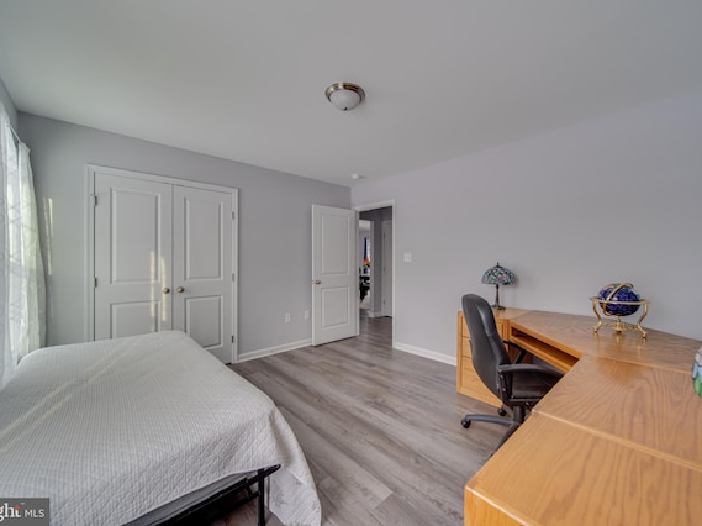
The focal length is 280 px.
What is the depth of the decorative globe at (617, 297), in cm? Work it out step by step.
Opposite edges: (596, 298), (640, 298)
Actual size ≈ 27.7 cm
Size in pixels = 640 − 596 = 44 px
Depth = focal length × actual size ÷ size in pixels = 280 × 27.7 ÷ 44 = 176.3 cm
